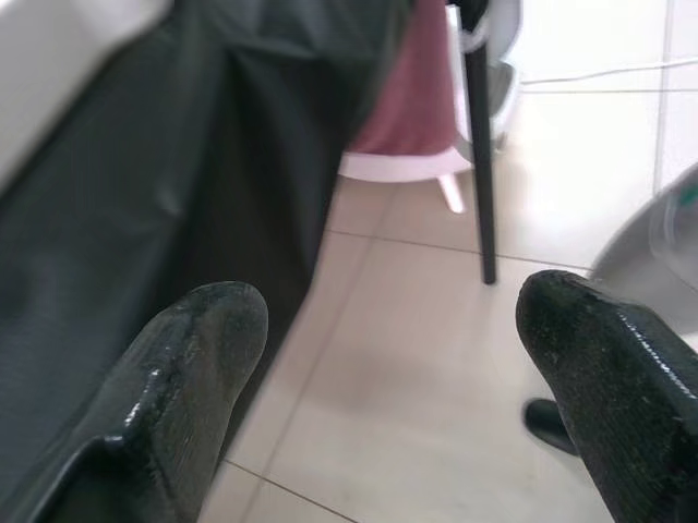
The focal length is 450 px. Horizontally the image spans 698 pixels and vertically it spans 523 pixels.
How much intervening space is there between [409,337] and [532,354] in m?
0.761

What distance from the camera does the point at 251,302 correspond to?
0.095m

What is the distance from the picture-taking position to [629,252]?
32.3 centimetres

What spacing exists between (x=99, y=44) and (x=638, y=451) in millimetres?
259

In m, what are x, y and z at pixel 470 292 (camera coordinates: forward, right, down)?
(0.853, 0.226, 0.056)

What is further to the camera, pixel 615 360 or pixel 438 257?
pixel 438 257

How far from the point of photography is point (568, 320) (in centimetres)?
8.5

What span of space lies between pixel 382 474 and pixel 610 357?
2.548 feet

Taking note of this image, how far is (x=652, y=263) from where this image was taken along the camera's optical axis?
304 millimetres

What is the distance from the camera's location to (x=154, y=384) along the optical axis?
2.39 inches

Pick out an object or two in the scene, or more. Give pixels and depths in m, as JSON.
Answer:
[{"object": "black leg", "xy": [479, 163], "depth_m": 0.660}]

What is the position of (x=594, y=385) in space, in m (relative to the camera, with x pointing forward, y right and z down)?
(0.075, 0.041, 0.021)

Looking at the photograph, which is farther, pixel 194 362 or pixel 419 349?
pixel 419 349

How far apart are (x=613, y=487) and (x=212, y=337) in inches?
2.75

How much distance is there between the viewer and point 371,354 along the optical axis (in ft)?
2.809

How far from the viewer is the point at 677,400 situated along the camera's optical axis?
5.8 cm

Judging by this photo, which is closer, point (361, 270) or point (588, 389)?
point (588, 389)

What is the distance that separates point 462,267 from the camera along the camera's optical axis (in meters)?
0.884
